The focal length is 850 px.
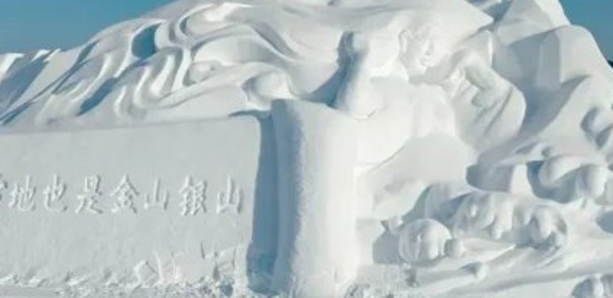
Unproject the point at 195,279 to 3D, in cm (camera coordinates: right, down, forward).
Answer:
(-80, 94, 618)

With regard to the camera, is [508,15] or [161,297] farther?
[508,15]

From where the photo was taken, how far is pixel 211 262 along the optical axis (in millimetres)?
6224

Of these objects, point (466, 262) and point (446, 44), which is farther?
point (446, 44)

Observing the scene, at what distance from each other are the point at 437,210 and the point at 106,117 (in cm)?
284

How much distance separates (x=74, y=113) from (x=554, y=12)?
15.8 feet

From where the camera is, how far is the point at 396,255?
630cm

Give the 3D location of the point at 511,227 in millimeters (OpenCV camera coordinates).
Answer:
(1479, 567, 6257)

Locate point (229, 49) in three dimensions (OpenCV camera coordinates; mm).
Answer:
(-683, -874, 7447)

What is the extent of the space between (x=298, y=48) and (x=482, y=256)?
2359mm

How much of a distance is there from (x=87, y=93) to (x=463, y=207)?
3.53 metres

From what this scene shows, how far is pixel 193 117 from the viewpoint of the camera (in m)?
6.88

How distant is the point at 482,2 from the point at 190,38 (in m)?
3.17

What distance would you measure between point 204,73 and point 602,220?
3368mm

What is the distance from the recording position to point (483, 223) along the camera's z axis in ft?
20.4

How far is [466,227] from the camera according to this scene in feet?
20.6

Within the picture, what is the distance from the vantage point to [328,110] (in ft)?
20.1

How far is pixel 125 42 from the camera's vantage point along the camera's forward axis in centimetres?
805

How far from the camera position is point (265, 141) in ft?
20.9

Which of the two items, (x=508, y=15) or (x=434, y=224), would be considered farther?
(x=508, y=15)

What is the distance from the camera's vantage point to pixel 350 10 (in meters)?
7.99
